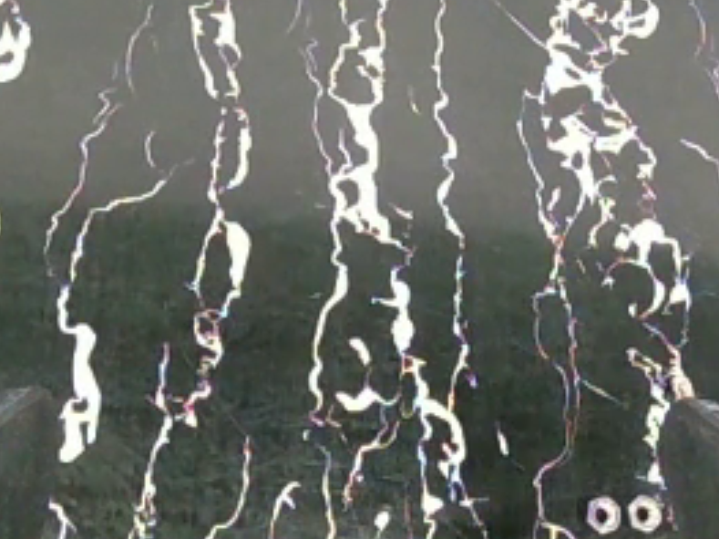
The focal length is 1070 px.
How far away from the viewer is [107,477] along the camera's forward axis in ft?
1.312

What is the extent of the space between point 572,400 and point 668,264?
0.261 feet

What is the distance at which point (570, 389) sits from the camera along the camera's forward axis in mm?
446

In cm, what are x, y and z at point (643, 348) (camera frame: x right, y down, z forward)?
(12.3, 3.4, 45.8)

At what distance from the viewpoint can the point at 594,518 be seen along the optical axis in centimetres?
42.9

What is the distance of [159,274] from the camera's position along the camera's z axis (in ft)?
1.398

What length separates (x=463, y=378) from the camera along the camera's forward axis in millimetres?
438

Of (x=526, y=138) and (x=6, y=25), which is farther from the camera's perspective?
(x=526, y=138)

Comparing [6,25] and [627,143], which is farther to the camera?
[627,143]

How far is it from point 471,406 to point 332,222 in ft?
0.312

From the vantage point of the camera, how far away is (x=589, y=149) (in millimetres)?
481

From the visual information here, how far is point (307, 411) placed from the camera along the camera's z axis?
1.384 feet

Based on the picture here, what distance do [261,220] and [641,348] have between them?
17.1 centimetres

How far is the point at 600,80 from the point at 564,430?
16.4 cm

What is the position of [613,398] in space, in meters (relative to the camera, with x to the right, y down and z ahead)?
(0.107, 0.054, 0.448)

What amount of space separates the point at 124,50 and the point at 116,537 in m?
0.200

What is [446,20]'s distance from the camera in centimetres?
48.6

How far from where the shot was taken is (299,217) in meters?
0.445

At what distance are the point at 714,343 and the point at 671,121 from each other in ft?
0.346

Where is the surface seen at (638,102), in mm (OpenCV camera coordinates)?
(129, -77, 493)
